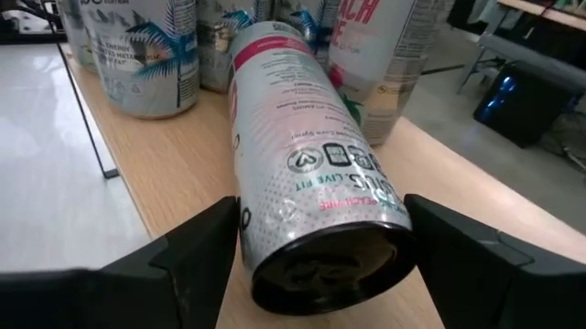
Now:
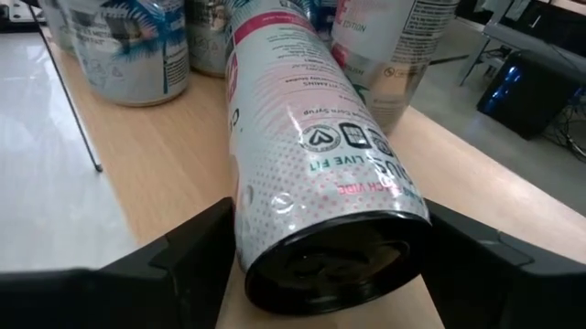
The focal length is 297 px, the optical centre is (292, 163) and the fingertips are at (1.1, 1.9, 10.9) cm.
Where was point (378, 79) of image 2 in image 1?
[372, 96]
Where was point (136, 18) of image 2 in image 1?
[156, 41]
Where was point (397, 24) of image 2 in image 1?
[388, 47]
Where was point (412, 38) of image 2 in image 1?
[402, 60]
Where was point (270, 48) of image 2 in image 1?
[264, 75]
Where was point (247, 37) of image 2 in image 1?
[245, 63]
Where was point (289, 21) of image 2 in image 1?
[283, 45]
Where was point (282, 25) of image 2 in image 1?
[276, 50]
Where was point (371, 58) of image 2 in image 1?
[365, 76]
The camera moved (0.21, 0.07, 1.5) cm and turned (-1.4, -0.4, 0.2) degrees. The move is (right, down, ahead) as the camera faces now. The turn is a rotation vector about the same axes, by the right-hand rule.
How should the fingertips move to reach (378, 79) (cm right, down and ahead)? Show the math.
Match in image 1: (372, 96)
Lens distortion: small
Corrected for the turn = (372, 96) rotated by (1.4, 0.4, -0.2) degrees = (374, 88)
Parallax in y = 88 - 79 = 9 px, too small to triangulate
Depth ~ 16.0 cm
Right of the camera = (x - centre x) * depth / focal length = (378 - 292) * 16.0 / 297 = 4.6 cm
Down from the camera = (y - centre y) * depth / focal length = (79 - 163) * 16.0 / 297 = -4.5 cm
From the fingertips = (right, down, depth) - fingertips = (4.6, -4.5, 16.0) - (1.1, 1.9, 10.9) = (3.5, -6.4, 5.1) cm
Would the fingertips close on that exact spot? no
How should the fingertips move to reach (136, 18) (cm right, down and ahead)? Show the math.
Match in image 1: (156, 41)
Lens distortion: small
Corrected for the turn = (156, 41) rotated by (1.4, 0.4, -0.2) degrees = (157, 33)
Parallax in x = 157 - 136 = 21 px
Pixels from centre = 157 - 292 = -135 px
Depth = (focal length * move right - pixels from centre * move ahead) / parallax = (297 * 0.21 - (-135) * 1.5) / 21 = (62.37 - (-202.5)) / 21 = 264.87 / 21 = 12.6 cm
Right of the camera = (x - centre x) * depth / focal length = (136 - 292) * 12.6 / 297 = -6.6 cm
Down from the camera = (y - centre y) * depth / focal length = (18 - 163) * 12.6 / 297 = -6.2 cm
From the fingertips = (right, down, depth) - fingertips = (-6.6, -6.2, 12.6) - (1.1, 1.9, 10.9) = (-7.7, -8.1, 1.7) cm
Would the fingertips close on that exact spot? no
